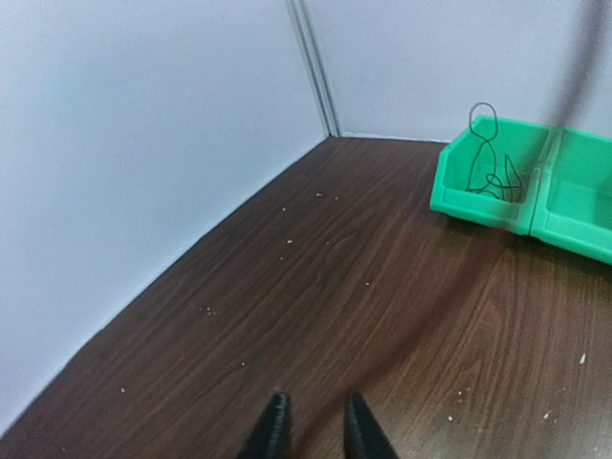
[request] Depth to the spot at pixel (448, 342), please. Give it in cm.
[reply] About 24.9 cm.
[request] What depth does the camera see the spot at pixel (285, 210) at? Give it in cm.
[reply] It's roughly 49.1 cm from the lens.
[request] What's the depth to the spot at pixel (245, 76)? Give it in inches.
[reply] Maybe 20.8 in.
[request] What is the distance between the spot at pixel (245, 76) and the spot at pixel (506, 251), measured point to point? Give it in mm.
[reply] Straight line: 507 mm.
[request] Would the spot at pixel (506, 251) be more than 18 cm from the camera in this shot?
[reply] Yes
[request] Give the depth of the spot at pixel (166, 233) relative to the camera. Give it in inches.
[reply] 18.8 in or so.
